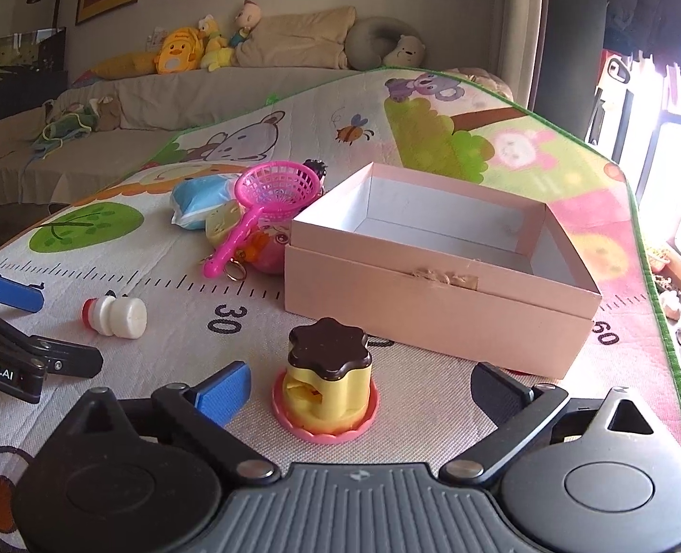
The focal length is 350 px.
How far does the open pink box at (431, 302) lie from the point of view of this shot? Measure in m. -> I'd estimate 0.204m.
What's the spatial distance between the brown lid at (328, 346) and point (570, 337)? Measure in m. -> Roughly 0.148m in a straight line.
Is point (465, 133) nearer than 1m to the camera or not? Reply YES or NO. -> YES.
